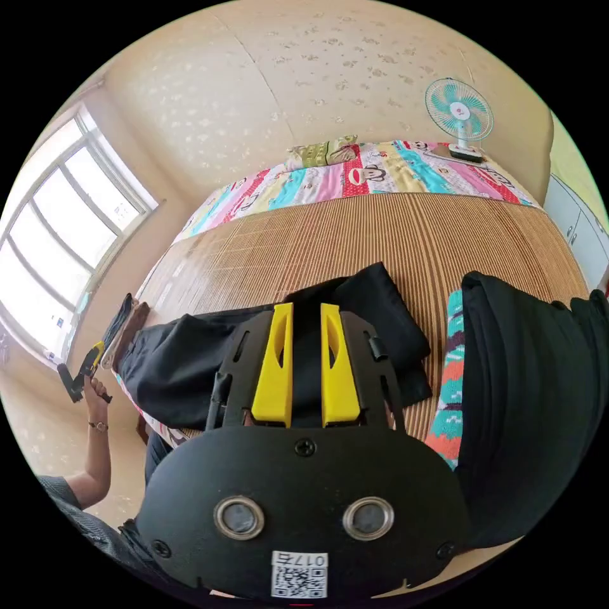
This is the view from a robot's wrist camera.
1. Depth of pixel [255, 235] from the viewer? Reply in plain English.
56.5 centimeters from the camera.
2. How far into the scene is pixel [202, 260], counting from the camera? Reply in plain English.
It's about 62.0 centimeters away.
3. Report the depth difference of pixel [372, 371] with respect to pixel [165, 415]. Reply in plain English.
-20.6 centimeters, approximately.
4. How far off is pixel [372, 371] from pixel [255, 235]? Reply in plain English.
About 60.7 centimeters.
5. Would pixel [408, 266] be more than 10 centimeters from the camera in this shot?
yes
